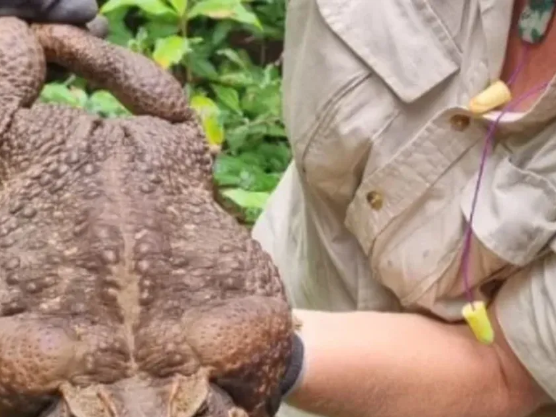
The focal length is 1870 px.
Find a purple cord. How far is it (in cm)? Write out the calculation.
Pixel: (481, 169)
Edge pixels: (465, 296), (525, 44)
Size in the image = √((525 - 465)² + (296 - 44)²) = 259 px
Physical size ≈ 20.0 cm
Distance from the camera = focal length · physical size / size in the image = 1870 · 20.0 / 259 = 144.4 cm
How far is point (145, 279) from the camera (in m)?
1.226
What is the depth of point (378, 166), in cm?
147.0
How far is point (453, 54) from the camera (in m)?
1.454
